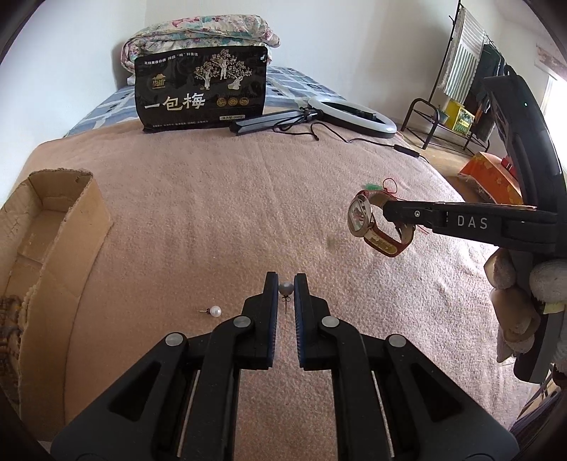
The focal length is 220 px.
> In terms of distance from the camera, does the black snack bag seen at (200, 94) exceed the metal rack seen at (435, 123)?
No
> between the spot at (292, 360) and the spot at (209, 66) which is further from camera
My answer is the spot at (209, 66).
> In this image, which is closer: the spot at (340, 103) or the spot at (455, 303)?
The nearer one is the spot at (455, 303).
> What's the z-distance of the spot at (107, 137) from the camera in centimetres?
Looks like 30.3 cm.
> Give an estimate of the distance between the black snack bag seen at (200, 94) and the metal rack seen at (435, 123). I need it in centimetres.
It's about 178.5 cm.
> Judging from the image, how far is the spot at (165, 71) from the spot at (340, 103) in centimetres?
Estimated: 52.1 cm.
